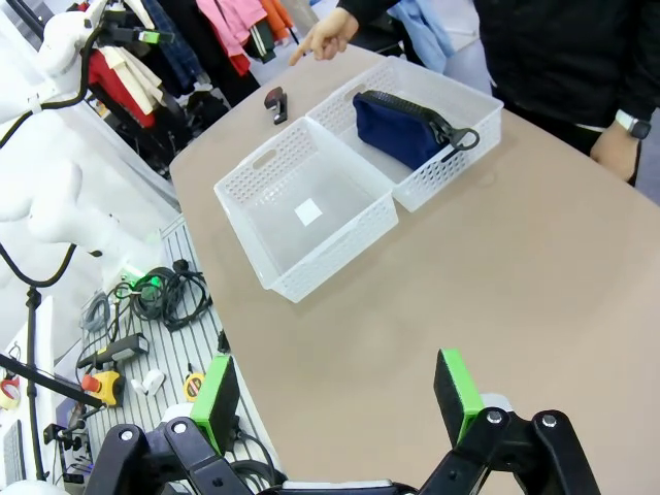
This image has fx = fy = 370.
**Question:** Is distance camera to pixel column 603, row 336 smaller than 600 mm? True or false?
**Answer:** true

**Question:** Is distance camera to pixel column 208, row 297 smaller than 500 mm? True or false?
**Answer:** false

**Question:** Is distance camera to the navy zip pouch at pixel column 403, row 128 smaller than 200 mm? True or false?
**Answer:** false

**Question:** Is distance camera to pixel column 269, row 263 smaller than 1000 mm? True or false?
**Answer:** true

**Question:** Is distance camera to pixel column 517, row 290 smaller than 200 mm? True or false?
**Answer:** false

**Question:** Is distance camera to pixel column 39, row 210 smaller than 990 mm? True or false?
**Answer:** true

